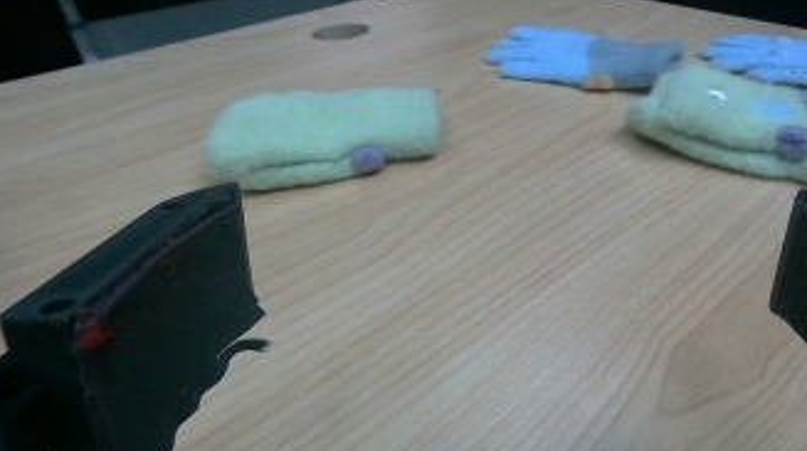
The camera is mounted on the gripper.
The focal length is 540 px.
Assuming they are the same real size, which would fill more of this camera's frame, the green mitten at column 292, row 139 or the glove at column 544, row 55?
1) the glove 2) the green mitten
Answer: 2)
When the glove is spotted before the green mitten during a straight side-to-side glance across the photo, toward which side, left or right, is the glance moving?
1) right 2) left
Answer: 2)
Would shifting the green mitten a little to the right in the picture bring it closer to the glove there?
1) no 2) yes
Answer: 2)
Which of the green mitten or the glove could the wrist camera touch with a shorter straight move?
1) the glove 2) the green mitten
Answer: 2)
